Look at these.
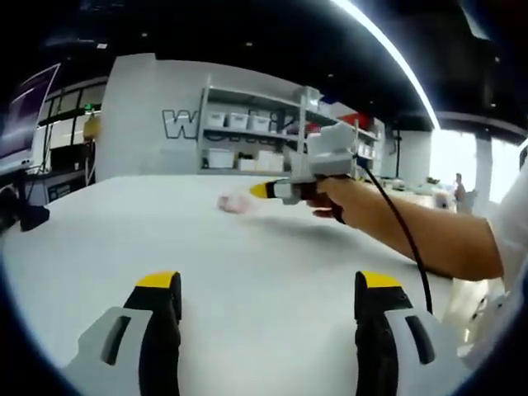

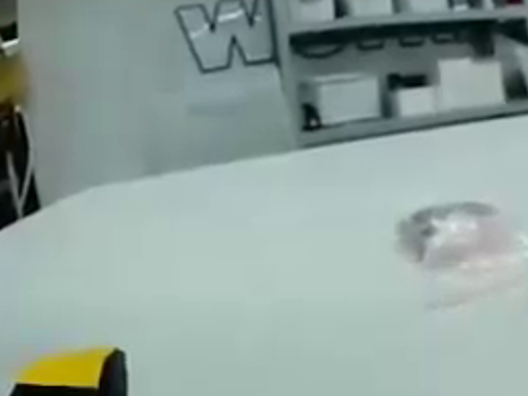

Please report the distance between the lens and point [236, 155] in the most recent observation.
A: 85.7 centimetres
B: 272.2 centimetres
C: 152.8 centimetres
B
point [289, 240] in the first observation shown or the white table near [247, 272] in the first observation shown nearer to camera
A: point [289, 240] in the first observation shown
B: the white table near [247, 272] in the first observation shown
B
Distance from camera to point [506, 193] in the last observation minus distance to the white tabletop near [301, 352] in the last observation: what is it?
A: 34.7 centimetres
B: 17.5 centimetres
B
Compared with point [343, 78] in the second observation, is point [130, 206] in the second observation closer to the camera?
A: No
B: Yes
B
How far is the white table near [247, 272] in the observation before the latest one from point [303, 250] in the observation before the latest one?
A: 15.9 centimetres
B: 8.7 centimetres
B
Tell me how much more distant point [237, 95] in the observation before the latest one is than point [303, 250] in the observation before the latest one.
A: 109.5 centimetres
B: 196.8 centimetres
B
